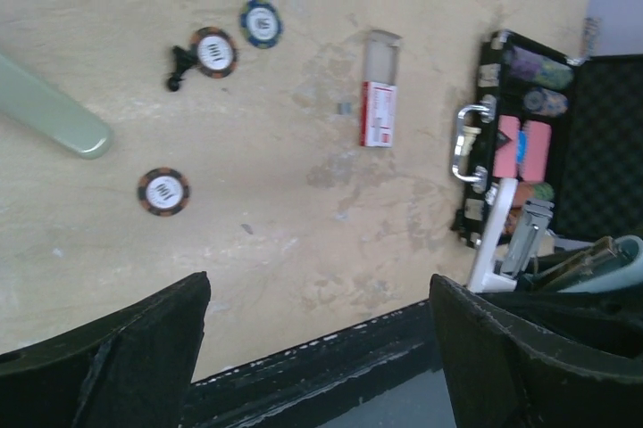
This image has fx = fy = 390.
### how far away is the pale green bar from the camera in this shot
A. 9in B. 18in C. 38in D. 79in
A

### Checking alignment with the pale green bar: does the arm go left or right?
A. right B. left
B

